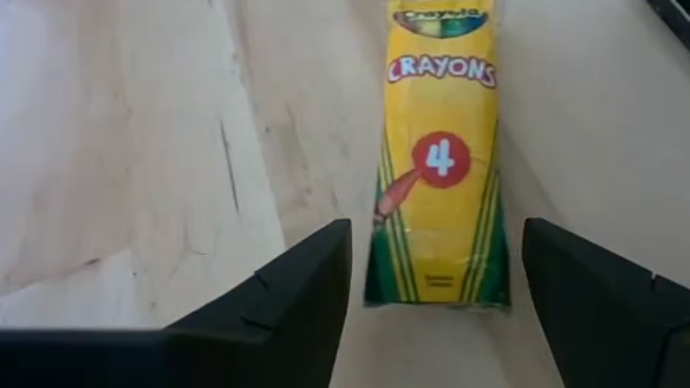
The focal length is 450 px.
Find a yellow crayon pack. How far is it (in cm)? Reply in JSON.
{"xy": [439, 255], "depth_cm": 9.7}
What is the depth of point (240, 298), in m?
0.065
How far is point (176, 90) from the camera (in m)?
0.158
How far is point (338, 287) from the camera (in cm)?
9.1
